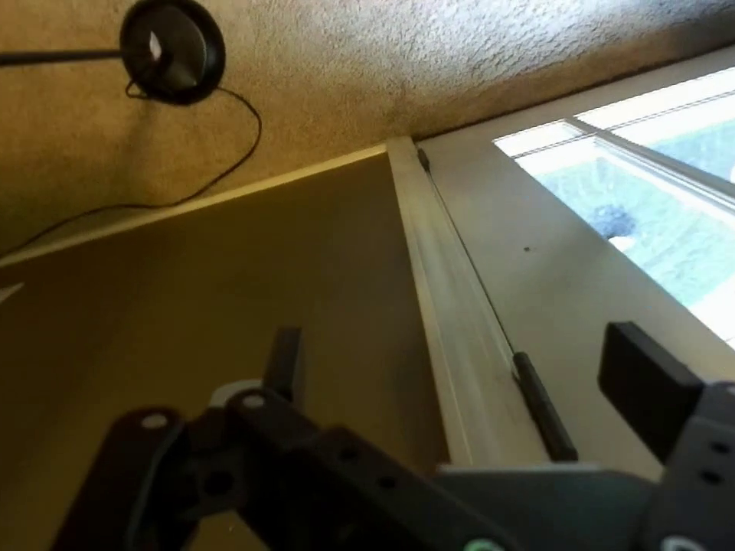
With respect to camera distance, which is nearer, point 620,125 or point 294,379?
point 294,379

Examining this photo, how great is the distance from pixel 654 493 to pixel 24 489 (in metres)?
0.517

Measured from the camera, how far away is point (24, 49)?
49.58 inches

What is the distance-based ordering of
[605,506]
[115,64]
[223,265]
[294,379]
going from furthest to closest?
1. [115,64]
2. [223,265]
3. [294,379]
4. [605,506]

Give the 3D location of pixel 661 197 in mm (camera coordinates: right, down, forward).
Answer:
(362, -97, 708)

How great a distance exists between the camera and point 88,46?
49.43 inches

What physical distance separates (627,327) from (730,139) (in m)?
0.929

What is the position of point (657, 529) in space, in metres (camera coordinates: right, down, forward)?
(0.037, 0.033, 0.074)

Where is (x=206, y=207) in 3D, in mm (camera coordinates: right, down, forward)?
(-381, -160, 1314)

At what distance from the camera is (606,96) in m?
1.193

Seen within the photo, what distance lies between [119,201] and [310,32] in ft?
2.072

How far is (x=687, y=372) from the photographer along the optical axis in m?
0.130

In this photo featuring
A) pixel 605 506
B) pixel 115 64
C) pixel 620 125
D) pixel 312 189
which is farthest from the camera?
pixel 115 64

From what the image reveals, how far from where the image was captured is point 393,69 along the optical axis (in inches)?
50.30

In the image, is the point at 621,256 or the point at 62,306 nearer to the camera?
the point at 621,256

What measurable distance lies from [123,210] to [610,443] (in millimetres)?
1333

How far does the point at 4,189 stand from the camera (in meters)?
1.392

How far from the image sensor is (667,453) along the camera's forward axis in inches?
5.24

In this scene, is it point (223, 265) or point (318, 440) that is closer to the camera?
point (318, 440)

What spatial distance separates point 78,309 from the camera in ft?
2.840

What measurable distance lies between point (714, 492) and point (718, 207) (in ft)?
2.137

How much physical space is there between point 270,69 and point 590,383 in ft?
3.627

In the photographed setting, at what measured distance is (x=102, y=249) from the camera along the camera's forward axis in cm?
121.5
